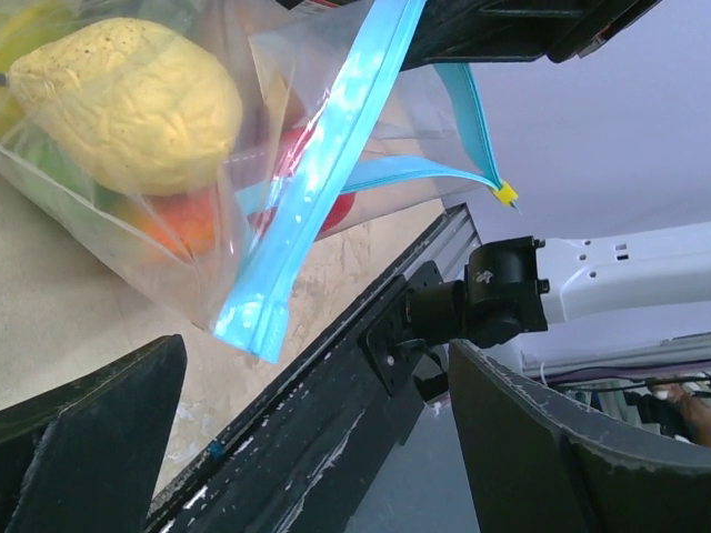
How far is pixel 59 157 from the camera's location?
198 mm

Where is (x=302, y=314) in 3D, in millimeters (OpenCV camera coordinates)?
(-44, 40, 398)

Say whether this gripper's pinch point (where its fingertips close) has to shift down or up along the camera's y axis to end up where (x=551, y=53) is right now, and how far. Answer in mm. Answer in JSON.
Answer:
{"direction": "up", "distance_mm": 110}

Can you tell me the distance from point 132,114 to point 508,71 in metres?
0.600

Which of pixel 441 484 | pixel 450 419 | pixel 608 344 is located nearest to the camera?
pixel 441 484

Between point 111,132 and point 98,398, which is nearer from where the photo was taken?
point 98,398

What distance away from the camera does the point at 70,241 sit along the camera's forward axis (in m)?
0.255

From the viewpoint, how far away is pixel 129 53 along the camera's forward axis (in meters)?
0.180

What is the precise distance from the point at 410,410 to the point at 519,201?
0.391 meters

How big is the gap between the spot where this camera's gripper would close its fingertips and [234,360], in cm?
19.7

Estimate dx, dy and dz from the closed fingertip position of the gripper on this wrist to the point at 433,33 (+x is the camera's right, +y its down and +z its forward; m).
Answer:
(0.038, -0.100, 0.008)

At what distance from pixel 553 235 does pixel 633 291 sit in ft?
1.115

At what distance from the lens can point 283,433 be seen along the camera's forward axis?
0.343m

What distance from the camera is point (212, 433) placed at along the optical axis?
0.299 metres

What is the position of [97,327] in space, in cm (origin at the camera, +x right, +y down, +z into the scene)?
(-14.1, 3.3, 25.6)

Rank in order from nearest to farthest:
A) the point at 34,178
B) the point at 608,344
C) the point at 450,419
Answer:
the point at 34,178
the point at 450,419
the point at 608,344

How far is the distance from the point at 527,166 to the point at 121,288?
1.948ft

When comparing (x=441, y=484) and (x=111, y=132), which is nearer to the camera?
(x=111, y=132)

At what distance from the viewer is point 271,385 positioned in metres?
0.350

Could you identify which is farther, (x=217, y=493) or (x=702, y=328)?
(x=702, y=328)

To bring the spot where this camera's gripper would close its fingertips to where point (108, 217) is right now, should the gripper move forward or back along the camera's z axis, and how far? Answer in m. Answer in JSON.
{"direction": "forward", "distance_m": 0.058}

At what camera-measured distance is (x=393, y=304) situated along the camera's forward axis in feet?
1.636

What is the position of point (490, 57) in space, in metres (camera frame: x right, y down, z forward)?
(0.051, -0.079, 0.183)

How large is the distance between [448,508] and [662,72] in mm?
561

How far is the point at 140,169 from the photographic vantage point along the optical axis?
18.6 cm

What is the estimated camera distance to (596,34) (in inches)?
7.15

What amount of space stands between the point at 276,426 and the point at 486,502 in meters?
0.252
